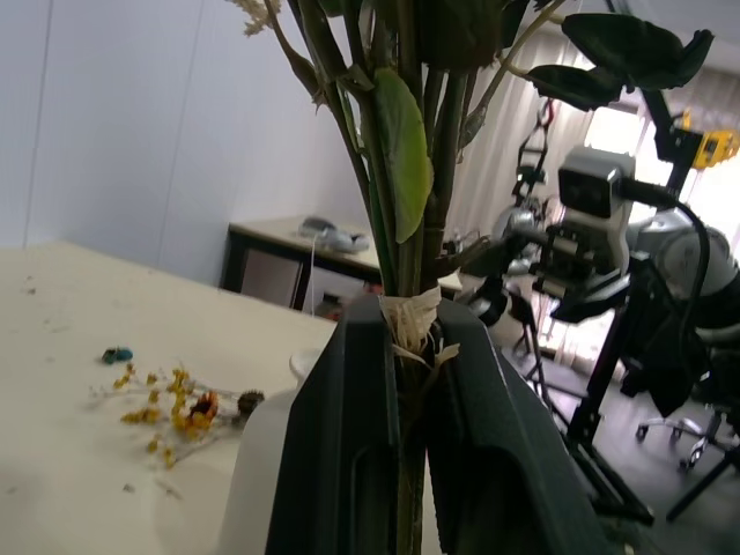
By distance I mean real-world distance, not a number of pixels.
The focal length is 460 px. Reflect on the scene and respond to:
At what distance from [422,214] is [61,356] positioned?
458 millimetres

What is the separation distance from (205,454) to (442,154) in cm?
33.5

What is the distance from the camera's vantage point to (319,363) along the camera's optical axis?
70 mm

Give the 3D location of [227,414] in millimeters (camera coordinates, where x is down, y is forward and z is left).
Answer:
(119, 397, 125)

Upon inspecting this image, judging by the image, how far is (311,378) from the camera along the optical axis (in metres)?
0.07

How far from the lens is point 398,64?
79 millimetres

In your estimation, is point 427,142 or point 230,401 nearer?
point 427,142

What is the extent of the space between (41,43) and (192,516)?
0.73 m

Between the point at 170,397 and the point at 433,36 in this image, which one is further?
the point at 170,397

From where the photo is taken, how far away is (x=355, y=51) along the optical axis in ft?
0.27

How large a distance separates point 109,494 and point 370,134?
1.018 feet

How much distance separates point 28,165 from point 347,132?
835mm

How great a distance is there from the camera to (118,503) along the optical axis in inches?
11.06

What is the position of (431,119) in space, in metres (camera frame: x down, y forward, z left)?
(-0.028, 0.081, -0.011)

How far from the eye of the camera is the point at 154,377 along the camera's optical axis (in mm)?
420

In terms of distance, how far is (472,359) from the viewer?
7.0 centimetres

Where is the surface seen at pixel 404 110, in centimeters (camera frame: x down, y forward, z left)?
(-2.8, 7.6, -0.6)

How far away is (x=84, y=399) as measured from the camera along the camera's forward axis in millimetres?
369

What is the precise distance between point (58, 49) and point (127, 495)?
71.2 centimetres

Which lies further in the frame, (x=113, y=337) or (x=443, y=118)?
(x=113, y=337)

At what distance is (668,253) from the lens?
330mm
